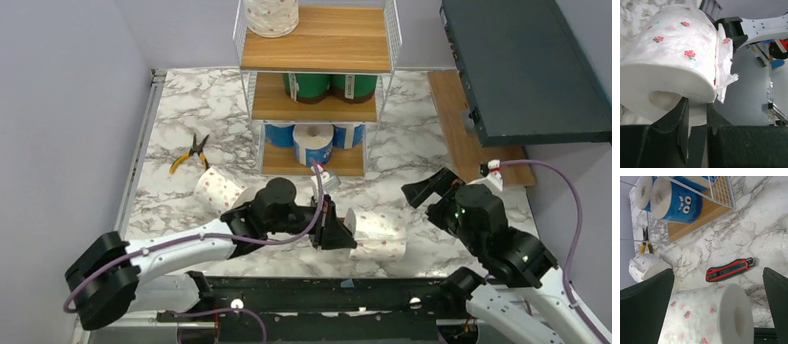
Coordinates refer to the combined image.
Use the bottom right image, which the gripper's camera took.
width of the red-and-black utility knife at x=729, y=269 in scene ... 3.2 centimeters.
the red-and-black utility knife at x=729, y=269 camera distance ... 37.4 centimeters.
